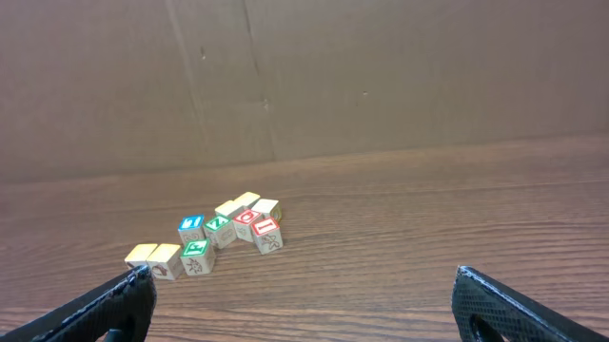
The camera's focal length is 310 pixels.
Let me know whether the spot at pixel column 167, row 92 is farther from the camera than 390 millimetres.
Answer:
yes
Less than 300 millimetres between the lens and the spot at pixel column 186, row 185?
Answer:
no
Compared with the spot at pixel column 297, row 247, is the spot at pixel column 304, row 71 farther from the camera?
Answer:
yes
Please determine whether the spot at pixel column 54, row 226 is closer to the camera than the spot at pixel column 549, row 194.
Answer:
no
